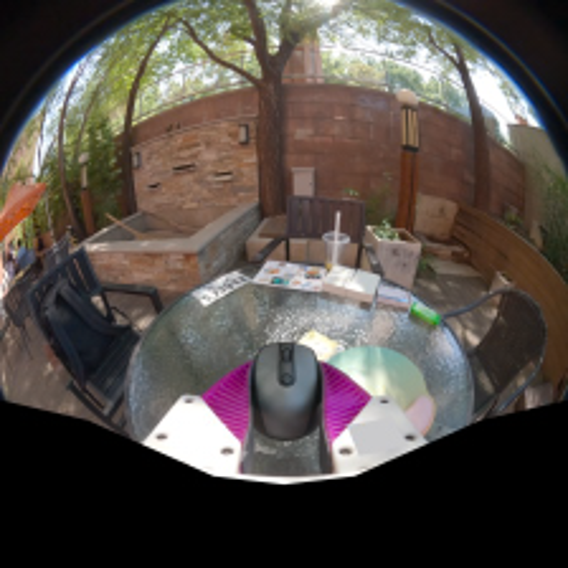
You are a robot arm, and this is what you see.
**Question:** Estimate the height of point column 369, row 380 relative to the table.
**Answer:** Its height is 0.000 m.

